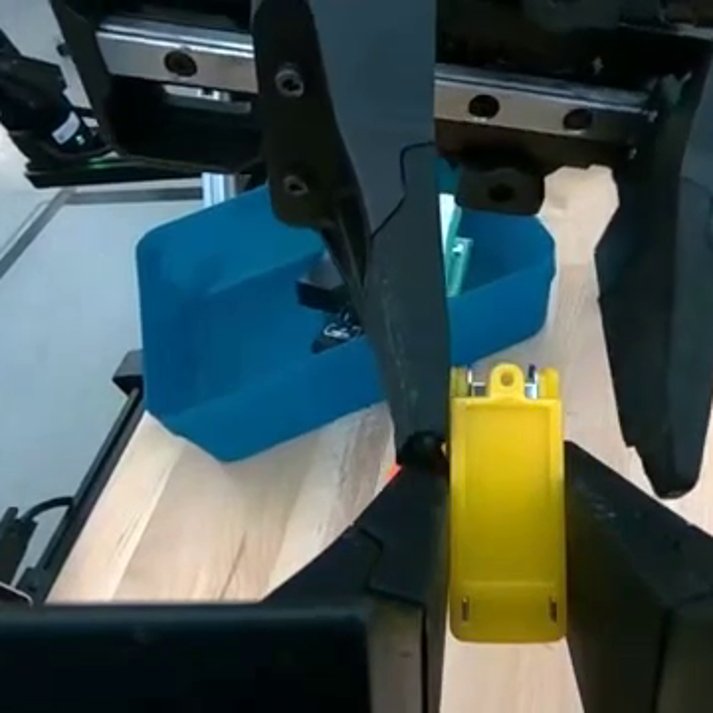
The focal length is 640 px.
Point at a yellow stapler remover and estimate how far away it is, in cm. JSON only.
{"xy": [506, 517], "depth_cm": 9.1}
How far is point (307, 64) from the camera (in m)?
0.111
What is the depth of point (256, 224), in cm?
48.5
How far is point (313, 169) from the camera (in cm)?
13.2
